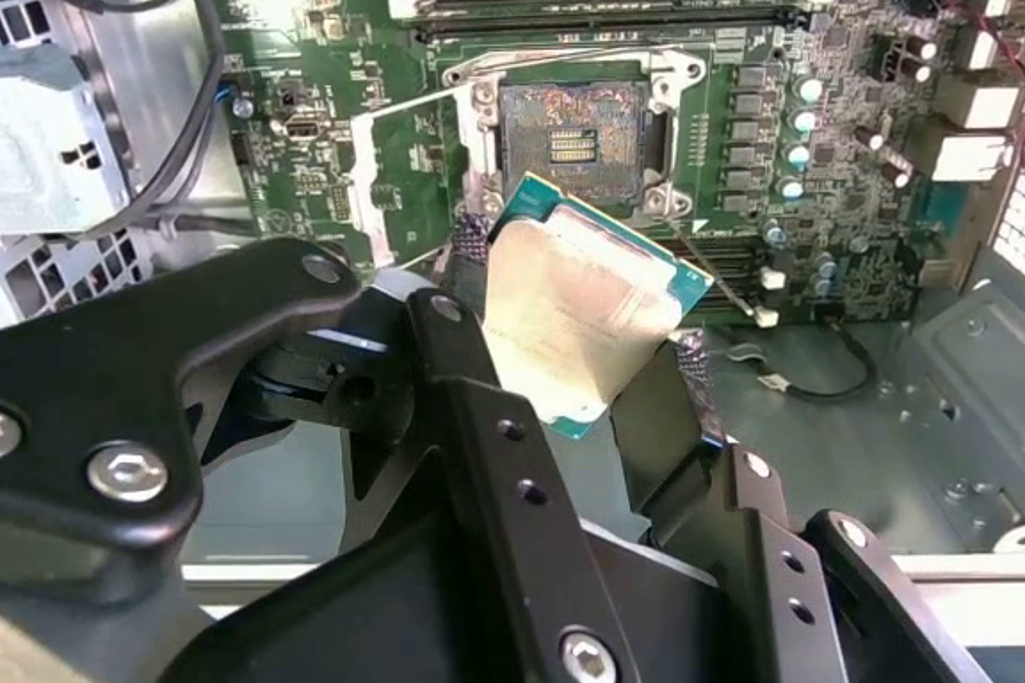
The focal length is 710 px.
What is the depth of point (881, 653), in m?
0.096
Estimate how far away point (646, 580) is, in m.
0.085
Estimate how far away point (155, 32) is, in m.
0.284
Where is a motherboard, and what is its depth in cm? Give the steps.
Location: (787, 111)
Edge pixels: (232, 134), (1009, 134)
Span in the image = 1009 - 232 = 777 px
True span ≈ 30.2 cm
Depth = focal length · true span / span in the image = 710 · 30.2 / 777 = 27.6 cm
